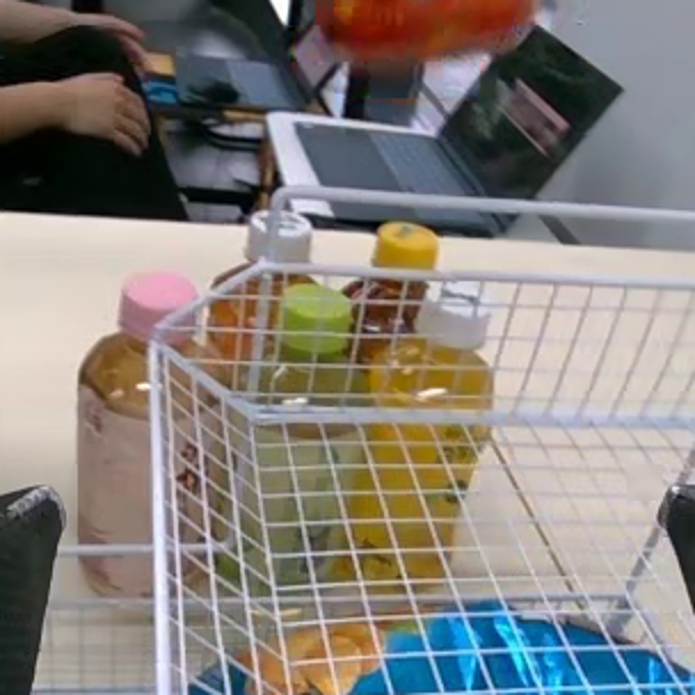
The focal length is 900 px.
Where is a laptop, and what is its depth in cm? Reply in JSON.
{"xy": [538, 97], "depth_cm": 111.3}
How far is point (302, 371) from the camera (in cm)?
34.8
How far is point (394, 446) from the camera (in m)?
0.36
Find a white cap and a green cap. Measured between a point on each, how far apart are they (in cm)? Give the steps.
White cap: pixel (451, 318), depth ≈ 35.9 cm
Green cap: pixel (314, 312), depth ≈ 34.2 cm
Difference across the image ≈ 5.5 cm
Depth difference = 35.9 − 34.2 = 1.7 cm
Distance = √(difference across the image² + depth difference²) = √(5.5² + 1.7²) = 5.8 cm
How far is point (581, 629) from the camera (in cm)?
28.9
